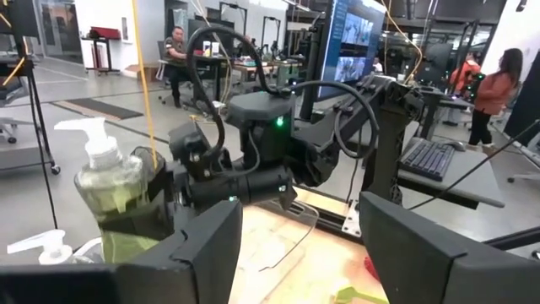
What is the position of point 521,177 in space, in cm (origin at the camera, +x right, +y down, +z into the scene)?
(326.6, 30.1, 354.5)

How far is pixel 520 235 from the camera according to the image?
21.46 inches

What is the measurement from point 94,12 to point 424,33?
6236mm

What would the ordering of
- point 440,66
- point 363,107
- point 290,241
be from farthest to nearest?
point 440,66 > point 290,241 > point 363,107

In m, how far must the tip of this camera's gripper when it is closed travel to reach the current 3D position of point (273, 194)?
0.212

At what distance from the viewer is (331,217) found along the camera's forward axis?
0.774 m

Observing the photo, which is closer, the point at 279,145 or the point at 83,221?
the point at 279,145

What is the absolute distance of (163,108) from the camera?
15.347 ft

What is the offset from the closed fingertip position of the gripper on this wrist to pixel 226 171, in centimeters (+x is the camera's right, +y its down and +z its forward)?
(-6.0, -0.1, 18.9)

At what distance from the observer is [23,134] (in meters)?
3.003

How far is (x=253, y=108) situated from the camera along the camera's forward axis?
0.888ft

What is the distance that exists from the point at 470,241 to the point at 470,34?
18.401ft

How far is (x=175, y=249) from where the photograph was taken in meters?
0.065

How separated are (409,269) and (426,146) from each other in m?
1.374

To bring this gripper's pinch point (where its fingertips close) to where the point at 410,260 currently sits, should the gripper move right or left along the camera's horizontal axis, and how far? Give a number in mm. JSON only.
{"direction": "right", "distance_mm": 27}

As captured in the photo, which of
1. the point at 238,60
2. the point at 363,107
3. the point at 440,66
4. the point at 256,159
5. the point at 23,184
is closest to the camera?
the point at 256,159

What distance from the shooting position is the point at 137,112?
164.98 inches

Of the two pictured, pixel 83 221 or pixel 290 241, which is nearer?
pixel 290 241

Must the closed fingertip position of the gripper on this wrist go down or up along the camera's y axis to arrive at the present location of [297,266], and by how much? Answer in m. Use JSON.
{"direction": "down", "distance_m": 0.227}

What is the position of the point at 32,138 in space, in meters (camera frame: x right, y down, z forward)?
(-2.629, -0.183, 2.964)

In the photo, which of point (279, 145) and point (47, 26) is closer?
point (279, 145)

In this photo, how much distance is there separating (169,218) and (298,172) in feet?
0.527

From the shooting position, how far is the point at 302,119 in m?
1.222

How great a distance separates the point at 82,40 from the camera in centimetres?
564.1

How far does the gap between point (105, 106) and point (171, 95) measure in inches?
54.86

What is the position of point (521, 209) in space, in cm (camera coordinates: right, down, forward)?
(266.4, 58.0, 289.3)

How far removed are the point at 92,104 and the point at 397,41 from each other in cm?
496.7
